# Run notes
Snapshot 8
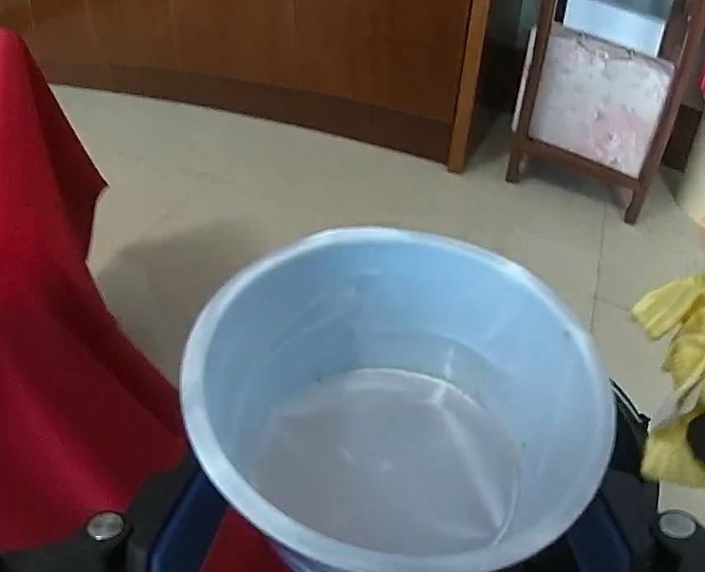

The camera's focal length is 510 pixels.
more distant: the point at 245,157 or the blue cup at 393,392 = point at 245,157
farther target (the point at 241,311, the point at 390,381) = point at 390,381
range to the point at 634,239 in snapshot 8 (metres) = 0.90
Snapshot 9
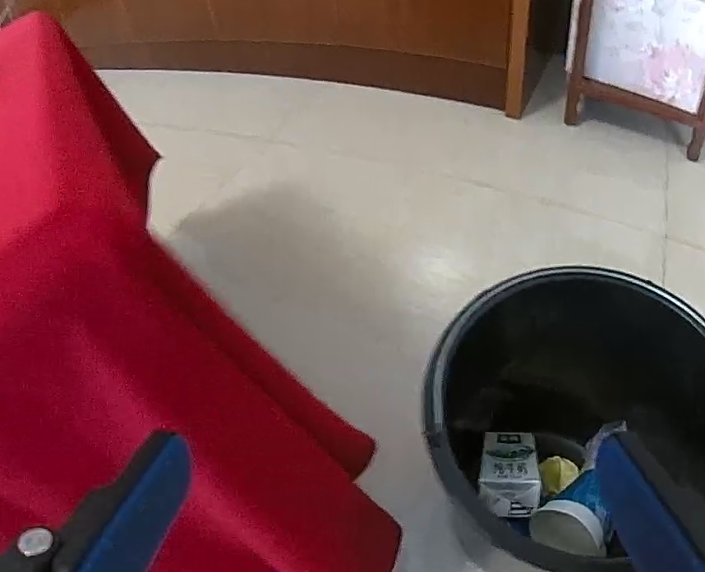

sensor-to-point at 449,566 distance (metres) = 0.44
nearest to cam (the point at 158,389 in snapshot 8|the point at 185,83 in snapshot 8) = point at 158,389 in snapshot 8
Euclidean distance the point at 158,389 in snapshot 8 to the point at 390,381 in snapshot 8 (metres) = 0.13
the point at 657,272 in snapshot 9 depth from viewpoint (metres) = 0.65
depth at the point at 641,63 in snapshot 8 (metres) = 0.75
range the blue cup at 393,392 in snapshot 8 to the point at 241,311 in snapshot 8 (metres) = 0.05
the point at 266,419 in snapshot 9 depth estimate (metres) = 0.20
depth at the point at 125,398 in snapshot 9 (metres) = 0.15
